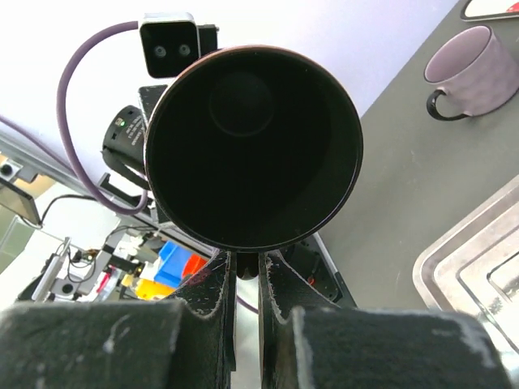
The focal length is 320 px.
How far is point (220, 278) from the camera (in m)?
0.091
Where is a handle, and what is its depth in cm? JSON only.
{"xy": [431, 101], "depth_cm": 42.8}
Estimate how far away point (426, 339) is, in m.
0.032
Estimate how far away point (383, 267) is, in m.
0.447
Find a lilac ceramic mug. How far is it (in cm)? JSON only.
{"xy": [473, 70], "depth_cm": 39.2}
